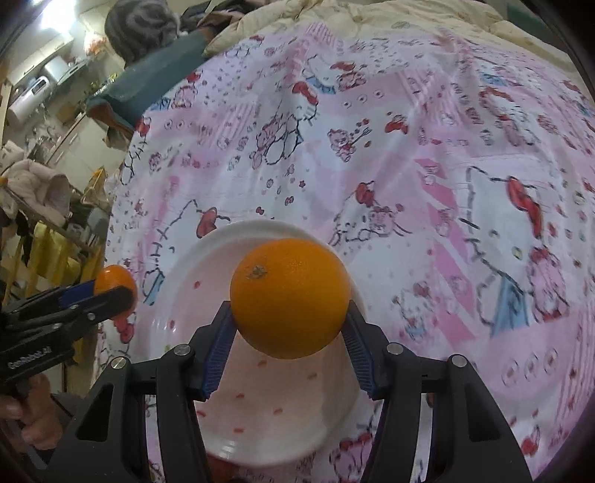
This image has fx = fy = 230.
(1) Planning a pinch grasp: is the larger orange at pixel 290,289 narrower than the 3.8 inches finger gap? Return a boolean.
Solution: True
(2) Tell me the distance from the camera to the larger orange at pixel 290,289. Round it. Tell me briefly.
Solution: Around 4 inches.
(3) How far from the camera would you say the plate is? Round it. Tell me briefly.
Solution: Its depth is about 6 inches.
